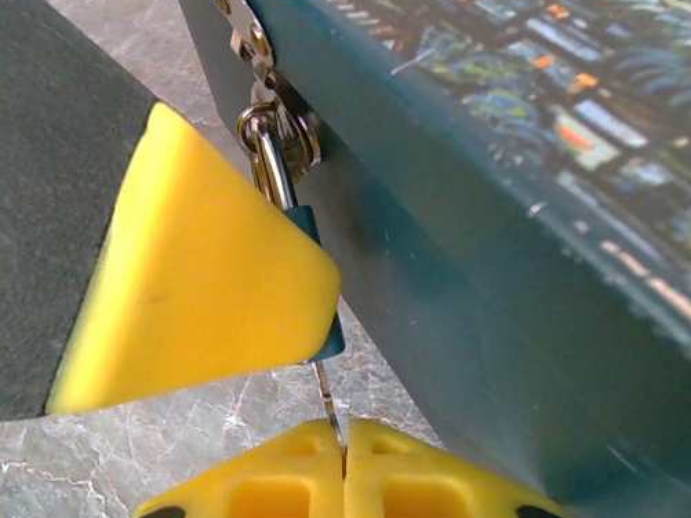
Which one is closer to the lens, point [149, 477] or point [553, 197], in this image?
Point [553, 197]
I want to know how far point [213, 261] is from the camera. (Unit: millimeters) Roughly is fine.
65 mm
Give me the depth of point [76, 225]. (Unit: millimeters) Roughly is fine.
57 mm
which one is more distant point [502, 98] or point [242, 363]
Point [242, 363]
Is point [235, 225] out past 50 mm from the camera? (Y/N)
Y
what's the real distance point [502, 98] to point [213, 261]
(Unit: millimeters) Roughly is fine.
37 mm
